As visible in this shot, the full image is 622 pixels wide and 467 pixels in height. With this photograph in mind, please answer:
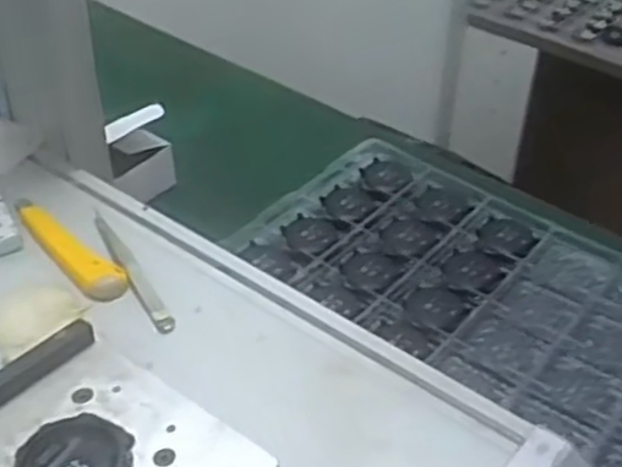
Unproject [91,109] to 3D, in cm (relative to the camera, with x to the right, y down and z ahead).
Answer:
(-16.4, -9.3, 65.0)

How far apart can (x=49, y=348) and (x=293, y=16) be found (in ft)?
4.644

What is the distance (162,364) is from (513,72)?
1016mm

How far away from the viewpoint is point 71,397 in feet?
1.446

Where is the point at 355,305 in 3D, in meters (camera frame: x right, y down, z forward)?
(0.038, 0.060, 0.717)

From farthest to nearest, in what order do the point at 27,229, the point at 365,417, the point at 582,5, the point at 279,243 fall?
1. the point at 582,5
2. the point at 279,243
3. the point at 27,229
4. the point at 365,417

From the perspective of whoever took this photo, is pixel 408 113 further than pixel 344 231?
Yes

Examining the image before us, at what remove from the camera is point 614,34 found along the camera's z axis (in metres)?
1.260

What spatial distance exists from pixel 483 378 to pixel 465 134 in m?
0.965

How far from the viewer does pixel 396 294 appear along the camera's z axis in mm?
730

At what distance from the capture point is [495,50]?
1.396m

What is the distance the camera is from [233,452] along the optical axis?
416 millimetres

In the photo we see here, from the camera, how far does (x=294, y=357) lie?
518mm

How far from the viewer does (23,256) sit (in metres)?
0.575

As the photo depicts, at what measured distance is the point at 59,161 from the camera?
674 millimetres

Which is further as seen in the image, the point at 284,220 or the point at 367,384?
the point at 284,220

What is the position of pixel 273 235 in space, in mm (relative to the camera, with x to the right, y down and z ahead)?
(-34, 2, 780)

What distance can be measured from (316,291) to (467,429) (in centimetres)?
27.1

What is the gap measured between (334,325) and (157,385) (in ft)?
0.447

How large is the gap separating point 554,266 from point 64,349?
1.528ft

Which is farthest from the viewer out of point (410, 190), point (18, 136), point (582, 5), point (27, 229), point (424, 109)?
point (424, 109)

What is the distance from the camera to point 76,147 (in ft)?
2.193

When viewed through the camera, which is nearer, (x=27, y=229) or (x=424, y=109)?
(x=27, y=229)
